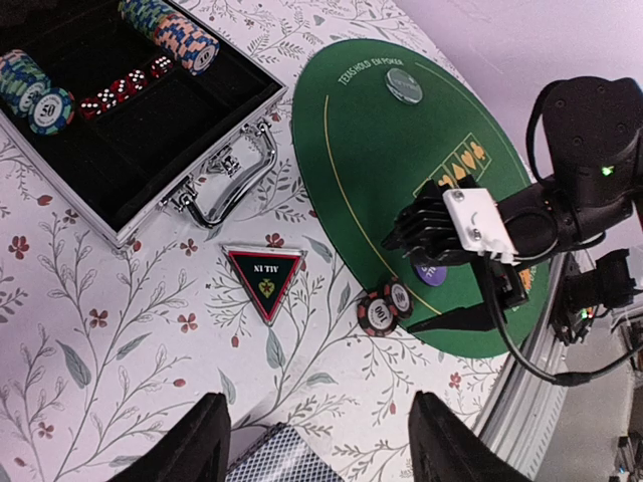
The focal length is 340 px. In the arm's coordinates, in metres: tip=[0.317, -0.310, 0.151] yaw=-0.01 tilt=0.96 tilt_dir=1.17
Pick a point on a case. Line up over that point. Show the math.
Case: pixel (133, 161)
Spot straight below the gripper: (219, 388)
Gap right in the image ≈ -0.085 m
Gap up in the image ≈ 0.146 m
Image right, in the arm's axes = (cos(yaw), sin(yaw)) = (cos(-0.01), sin(-0.01)) = (1.000, -0.010)
Image up, in the arm's axes = (-sin(yaw), cos(yaw)) = (0.010, 1.000)
Move = gap right · image right + gap up · image up = -0.085 · (1.000, -0.010) + 0.146 · (0.010, 1.000) = (-0.084, 0.147) m
New position = tip + move = (0.317, -0.310) + (-0.084, 0.147) = (0.233, -0.163) m
Length of the move = √((-0.084)² + 0.147²) = 0.169 m
Already lined up (within 0.02 m)? 0.169 ≥ 0.02, so no
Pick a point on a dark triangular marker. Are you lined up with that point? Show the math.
Dark triangular marker: pixel (266, 270)
Spot straight below the gripper: (219, 388)
Gap right in the image ≈ 0.029 m
Gap up in the image ≈ 0.089 m
Image right, in the arm's axes = (cos(yaw), sin(yaw)) = (cos(-0.01), sin(-0.01)) = (1.000, -0.010)
Image up, in the arm's axes = (-sin(yaw), cos(yaw)) = (0.010, 1.000)
Move = gap right · image right + gap up · image up = 0.029 · (1.000, -0.010) + 0.089 · (0.010, 1.000) = (0.030, 0.089) m
New position = tip + move = (0.317, -0.310) + (0.030, 0.089) = (0.347, -0.221) m
Length of the move = √(0.030² + 0.089²) = 0.094 m
Lined up (within 0.02 m)? 0.094 ≥ 0.02, so no
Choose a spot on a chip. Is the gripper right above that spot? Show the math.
Chip: pixel (376, 318)
Spot straight below the gripper: (219, 388)
Gap right in the image ≈ 0.125 m
Gap up in the image ≈ 0.059 m
Image right, in the arm's axes = (cos(yaw), sin(yaw)) = (cos(-0.01), sin(-0.01)) = (1.000, -0.010)
Image up, in the arm's axes = (-sin(yaw), cos(yaw)) = (0.010, 1.000)
Move = gap right · image right + gap up · image up = 0.125 · (1.000, -0.010) + 0.059 · (0.010, 1.000) = (0.126, 0.058) m
New position = tip + move = (0.317, -0.310) + (0.126, 0.058) = (0.443, -0.252) m
Length of the move = √(0.126² + 0.058²) = 0.139 m
Lined up (within 0.02 m)? 0.139 ≥ 0.02, so no
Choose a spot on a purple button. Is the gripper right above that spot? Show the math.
Purple button: pixel (434, 278)
Spot straight below the gripper: (219, 388)
Gap right in the image ≈ 0.202 m
Gap up in the image ≈ 0.104 m
Image right, in the arm's axes = (cos(yaw), sin(yaw)) = (cos(-0.01), sin(-0.01)) = (1.000, -0.010)
Image up, in the arm's axes = (-sin(yaw), cos(yaw)) = (0.010, 1.000)
Move = gap right · image right + gap up · image up = 0.202 · (1.000, -0.010) + 0.104 · (0.010, 1.000) = (0.203, 0.102) m
New position = tip + move = (0.317, -0.310) + (0.203, 0.102) = (0.520, -0.208) m
Length of the move = √(0.203² + 0.102²) = 0.227 m
Lined up (within 0.02 m)? 0.227 ≥ 0.02, so no
